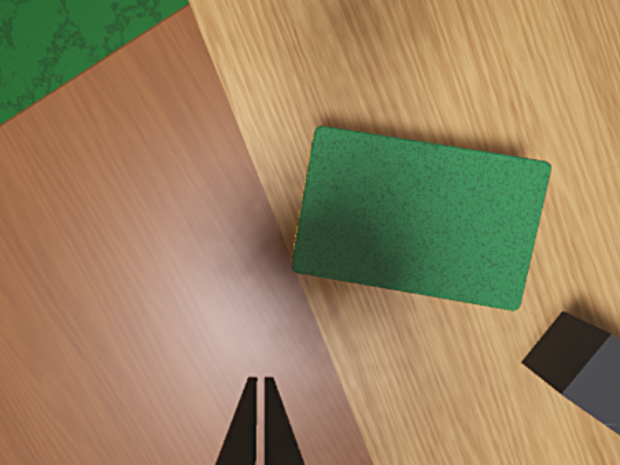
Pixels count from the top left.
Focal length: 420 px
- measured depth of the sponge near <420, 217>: 20 cm
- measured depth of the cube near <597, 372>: 21 cm
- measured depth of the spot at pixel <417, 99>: 23 cm
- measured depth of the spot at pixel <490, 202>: 20 cm
